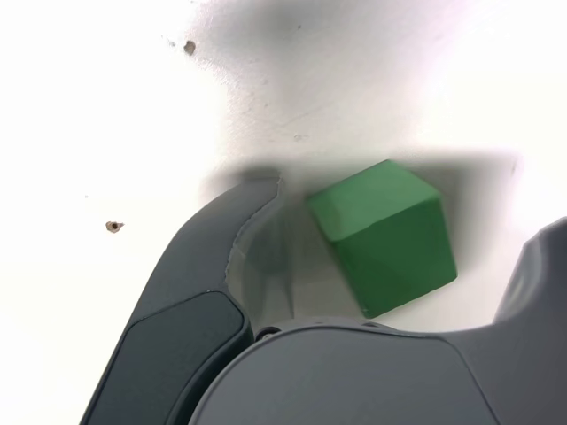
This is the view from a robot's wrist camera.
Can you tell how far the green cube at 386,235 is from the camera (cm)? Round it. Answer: 12 centimeters from the camera.
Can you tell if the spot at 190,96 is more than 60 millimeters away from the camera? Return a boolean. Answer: True
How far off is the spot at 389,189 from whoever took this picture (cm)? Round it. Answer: 12 centimeters, roughly.
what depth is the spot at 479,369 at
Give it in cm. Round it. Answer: Approximately 5 centimeters.
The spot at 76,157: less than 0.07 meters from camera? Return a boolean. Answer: False
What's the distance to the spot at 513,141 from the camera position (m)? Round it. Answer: Its depth is about 0.15 meters.
